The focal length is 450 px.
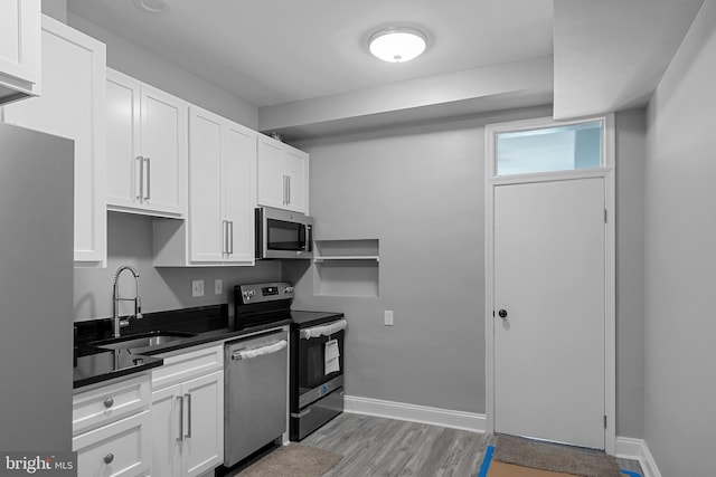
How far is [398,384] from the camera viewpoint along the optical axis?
3.95m

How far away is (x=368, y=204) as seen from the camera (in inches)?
163

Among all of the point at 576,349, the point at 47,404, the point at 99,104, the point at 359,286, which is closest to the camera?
the point at 47,404

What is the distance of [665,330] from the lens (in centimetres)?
254

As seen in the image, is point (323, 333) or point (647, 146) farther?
point (323, 333)

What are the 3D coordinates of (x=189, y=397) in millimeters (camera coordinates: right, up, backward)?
(-943, -890, -2533)

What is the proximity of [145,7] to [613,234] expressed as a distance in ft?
11.0

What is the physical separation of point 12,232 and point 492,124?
10.9ft

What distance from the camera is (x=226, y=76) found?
3.52 metres

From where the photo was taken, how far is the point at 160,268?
3158mm

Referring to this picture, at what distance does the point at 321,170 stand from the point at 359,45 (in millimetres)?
1511

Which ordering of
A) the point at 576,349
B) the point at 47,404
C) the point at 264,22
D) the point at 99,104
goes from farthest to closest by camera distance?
1. the point at 576,349
2. the point at 264,22
3. the point at 99,104
4. the point at 47,404

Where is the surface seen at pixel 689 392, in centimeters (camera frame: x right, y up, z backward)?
(151, -70, -205)

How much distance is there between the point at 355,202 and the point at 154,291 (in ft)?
6.14

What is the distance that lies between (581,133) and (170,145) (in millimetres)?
2974

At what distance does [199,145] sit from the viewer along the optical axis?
303cm

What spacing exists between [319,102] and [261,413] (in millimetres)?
2558

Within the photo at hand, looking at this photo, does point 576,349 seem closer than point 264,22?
No

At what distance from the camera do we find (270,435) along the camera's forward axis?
125 inches

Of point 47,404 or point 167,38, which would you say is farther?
point 167,38

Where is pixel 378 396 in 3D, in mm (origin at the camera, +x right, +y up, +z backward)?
(184, -1402, -4020)

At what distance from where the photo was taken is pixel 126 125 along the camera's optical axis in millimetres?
2535

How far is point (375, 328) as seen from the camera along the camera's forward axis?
406 centimetres
